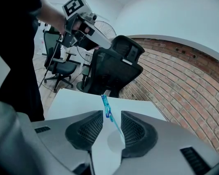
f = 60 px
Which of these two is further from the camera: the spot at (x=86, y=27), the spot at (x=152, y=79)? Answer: spot at (x=152, y=79)
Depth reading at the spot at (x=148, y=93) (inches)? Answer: 25.8
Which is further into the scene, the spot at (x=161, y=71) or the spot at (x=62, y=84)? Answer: spot at (x=62, y=84)
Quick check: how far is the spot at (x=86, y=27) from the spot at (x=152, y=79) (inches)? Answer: 30.1
